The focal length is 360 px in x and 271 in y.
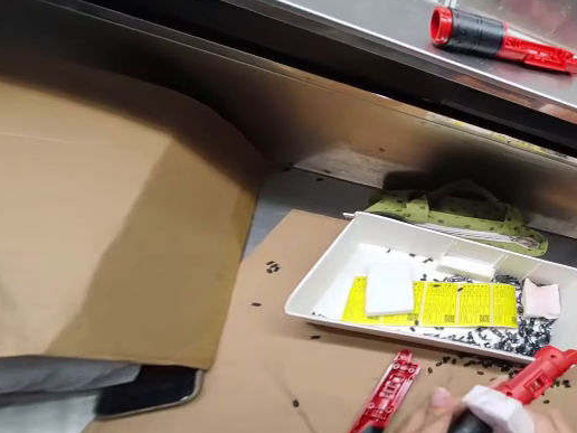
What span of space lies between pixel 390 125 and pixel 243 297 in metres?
0.365

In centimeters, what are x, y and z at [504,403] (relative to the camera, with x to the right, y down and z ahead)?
(12.1, 17.1, 22.1)

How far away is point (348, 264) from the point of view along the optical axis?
611mm

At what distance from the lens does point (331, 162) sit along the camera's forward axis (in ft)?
2.376

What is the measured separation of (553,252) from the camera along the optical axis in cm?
61.1

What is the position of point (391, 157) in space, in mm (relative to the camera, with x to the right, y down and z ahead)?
(140, -133, 655)

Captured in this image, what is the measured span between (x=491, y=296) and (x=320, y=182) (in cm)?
41.4

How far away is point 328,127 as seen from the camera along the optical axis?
64.7 centimetres

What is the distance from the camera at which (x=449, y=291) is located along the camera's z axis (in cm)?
55.4

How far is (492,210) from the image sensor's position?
568 millimetres

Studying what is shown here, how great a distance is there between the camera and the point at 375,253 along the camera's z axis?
0.629 metres

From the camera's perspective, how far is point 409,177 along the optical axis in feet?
2.249

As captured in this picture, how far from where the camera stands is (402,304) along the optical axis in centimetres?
54.3

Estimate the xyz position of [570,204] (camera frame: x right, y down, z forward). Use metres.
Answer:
(0.449, -0.035, 0.555)
